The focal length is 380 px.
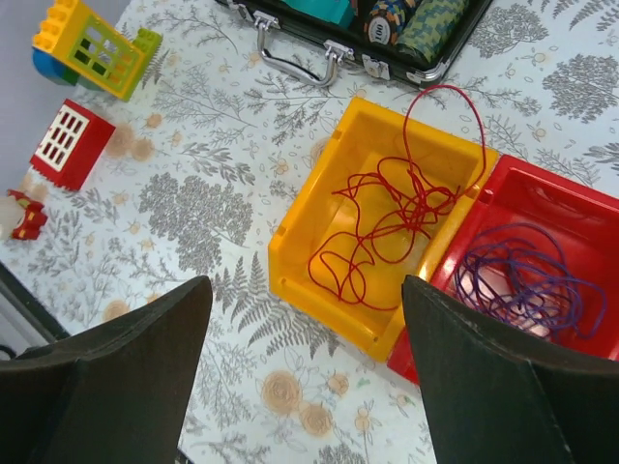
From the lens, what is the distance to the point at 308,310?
1.090 ft

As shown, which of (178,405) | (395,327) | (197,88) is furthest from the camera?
(197,88)

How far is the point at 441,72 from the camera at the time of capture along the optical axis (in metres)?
0.332

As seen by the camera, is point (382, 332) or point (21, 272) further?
point (21, 272)

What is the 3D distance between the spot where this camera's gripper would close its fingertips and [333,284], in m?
0.215

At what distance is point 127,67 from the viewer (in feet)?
1.517

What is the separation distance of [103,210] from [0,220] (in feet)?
0.430

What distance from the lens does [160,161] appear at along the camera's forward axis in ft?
1.483

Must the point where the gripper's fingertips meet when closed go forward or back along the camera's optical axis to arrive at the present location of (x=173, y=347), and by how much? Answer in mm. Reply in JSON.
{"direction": "back", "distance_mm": 41}

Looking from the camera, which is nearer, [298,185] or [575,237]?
[575,237]

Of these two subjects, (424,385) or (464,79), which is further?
(464,79)

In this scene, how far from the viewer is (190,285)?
12.7cm

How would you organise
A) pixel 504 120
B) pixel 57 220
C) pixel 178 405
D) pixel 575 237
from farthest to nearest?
pixel 57 220 > pixel 504 120 > pixel 575 237 > pixel 178 405

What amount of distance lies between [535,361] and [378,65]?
0.335 m

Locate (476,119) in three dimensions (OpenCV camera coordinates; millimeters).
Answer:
(154, -108, 349)

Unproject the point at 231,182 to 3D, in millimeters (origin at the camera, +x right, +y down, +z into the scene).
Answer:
(-86, -59, 417)

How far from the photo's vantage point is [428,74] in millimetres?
333

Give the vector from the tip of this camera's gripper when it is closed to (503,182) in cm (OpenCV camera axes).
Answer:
(13.5, -5.6, 11.1)

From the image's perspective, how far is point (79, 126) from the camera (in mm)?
458

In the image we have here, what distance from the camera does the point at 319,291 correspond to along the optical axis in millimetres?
339

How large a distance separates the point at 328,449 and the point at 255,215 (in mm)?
235

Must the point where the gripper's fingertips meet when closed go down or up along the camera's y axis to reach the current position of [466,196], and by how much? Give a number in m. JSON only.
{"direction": "up", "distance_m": 0.047}

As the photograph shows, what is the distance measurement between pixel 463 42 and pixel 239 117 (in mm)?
240

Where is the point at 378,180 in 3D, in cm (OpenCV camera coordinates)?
(6.6, -5.4, 36.4)

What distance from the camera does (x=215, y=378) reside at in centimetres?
38.4

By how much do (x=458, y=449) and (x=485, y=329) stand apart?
0.032m

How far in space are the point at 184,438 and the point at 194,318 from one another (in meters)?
0.326
